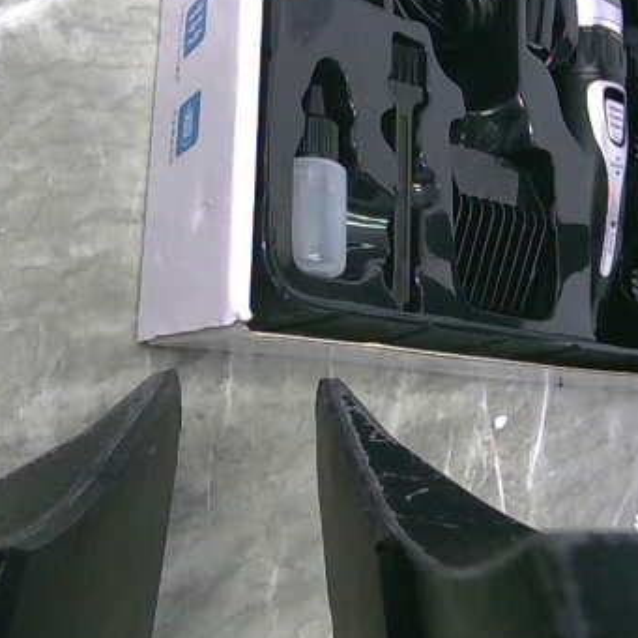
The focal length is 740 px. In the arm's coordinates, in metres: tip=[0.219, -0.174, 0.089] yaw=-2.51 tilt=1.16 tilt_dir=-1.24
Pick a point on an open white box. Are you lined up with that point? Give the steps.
Open white box: at (206, 131)
Going straight down, the gripper lands at: (105, 405)
Gap right in the picture: about 0.006 m
Gap up in the picture: about 0.070 m
Picture right, in the arm's axes = (cos(yaw), sin(yaw)) = (cos(-2.51), sin(-2.51)) = (-0.807, -0.590)
Picture up, in the arm's axes = (-sin(yaw), cos(yaw)) = (0.590, -0.807)
Move = gap right * picture right + gap up * picture up = 0.006 * (-0.807, -0.590) + 0.070 * (0.590, -0.807) = (0.036, -0.060) m
New position = tip + move = (0.219, -0.174) + (0.036, -0.060) = (0.255, -0.234) m
Length of the move = sqrt(0.036^2 + (-0.060)^2) = 0.070 m
Lined up (within 0.02 m)? 0.070 >= 0.02, so no
